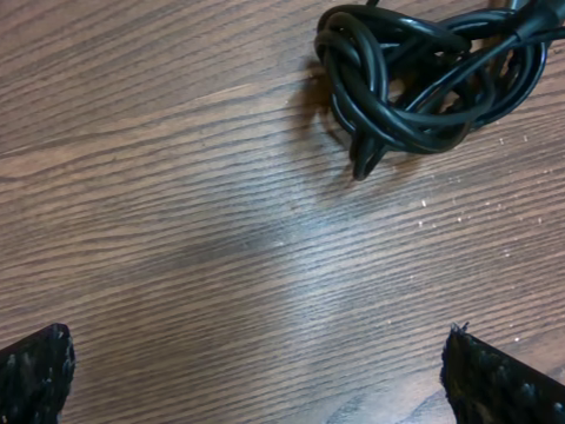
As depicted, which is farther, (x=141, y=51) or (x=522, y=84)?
(x=141, y=51)

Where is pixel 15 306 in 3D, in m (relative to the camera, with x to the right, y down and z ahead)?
(-0.130, 0.046, 0.179)

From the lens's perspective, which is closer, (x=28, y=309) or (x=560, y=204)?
(x=28, y=309)

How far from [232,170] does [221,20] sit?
0.266ft

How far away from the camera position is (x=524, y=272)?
19.7 centimetres

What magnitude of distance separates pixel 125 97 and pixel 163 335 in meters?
0.122

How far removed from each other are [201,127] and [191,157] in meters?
0.016

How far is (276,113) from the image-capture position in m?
0.197

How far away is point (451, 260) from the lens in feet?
0.639

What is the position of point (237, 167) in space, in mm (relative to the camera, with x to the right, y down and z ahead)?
(-23, -22, 193)

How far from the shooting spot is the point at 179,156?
192 mm

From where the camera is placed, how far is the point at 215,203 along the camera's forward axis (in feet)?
0.626

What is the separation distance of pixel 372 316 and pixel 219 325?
2.95 inches

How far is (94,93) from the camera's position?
193mm

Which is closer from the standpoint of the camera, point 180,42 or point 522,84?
point 522,84

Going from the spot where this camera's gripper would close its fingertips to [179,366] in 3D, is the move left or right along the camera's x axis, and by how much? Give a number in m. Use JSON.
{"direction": "left", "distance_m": 0.044}

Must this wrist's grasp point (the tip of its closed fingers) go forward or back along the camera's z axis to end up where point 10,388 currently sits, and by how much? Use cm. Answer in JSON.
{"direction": "back", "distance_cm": 2.6}

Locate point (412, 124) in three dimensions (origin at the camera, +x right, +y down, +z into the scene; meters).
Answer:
(0.043, -0.029, 0.130)

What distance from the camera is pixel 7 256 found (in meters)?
0.181

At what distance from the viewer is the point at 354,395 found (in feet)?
0.607

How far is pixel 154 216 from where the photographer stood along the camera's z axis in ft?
0.617

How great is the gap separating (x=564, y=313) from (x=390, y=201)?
0.102 meters

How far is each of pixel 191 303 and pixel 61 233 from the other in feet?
0.241

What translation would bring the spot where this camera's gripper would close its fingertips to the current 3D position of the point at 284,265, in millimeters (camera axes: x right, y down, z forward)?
(6, -8, 94)

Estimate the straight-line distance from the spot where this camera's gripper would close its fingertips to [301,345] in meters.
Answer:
0.097
